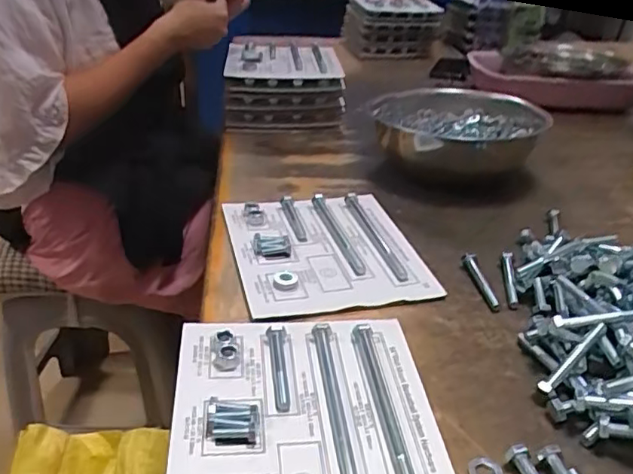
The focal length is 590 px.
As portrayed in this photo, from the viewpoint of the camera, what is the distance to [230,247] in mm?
636

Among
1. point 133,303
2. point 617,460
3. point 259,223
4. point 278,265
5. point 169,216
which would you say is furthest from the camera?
point 169,216

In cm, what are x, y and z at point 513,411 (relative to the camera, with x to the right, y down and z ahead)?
(15.4, 13.7, 45.7)

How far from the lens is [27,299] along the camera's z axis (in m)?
0.990

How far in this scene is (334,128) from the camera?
1.035m

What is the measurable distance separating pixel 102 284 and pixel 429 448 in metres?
0.696

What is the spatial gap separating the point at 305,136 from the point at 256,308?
519 mm

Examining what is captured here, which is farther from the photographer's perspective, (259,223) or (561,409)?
(259,223)

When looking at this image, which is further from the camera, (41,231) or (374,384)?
(41,231)

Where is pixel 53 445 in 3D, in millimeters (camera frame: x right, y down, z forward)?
(-398, 317, 887)

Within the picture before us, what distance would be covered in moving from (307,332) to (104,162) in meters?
0.625

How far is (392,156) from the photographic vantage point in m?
0.853

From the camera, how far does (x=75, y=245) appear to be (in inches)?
36.65

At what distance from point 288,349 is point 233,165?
1.409ft

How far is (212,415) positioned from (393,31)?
1.467 metres

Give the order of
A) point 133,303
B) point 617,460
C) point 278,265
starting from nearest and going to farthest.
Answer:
1. point 617,460
2. point 278,265
3. point 133,303

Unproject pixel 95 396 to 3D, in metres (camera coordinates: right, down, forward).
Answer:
(-0.561, 0.404, 1.485)

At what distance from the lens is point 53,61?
732 mm

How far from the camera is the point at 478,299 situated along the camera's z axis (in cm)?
58.5

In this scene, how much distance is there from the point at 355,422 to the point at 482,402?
0.108 m

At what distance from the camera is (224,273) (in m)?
0.595

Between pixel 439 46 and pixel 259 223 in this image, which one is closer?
pixel 259 223

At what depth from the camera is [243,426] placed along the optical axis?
41.2 cm
